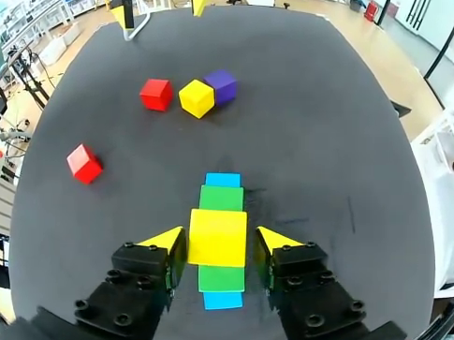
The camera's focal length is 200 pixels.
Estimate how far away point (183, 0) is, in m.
2.28
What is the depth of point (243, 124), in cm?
23.7
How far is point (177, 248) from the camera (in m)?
0.09
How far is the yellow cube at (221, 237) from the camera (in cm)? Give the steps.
Real size: about 2.9 cm
Edge pixels: (189, 236), (246, 239)
Size in pixels = sqrt((246 - 189)^2 + (239 - 236)^2) = 57 px
Depth = focal length * real size / size in pixels = 200 * 2.9 / 57 = 10.2 cm
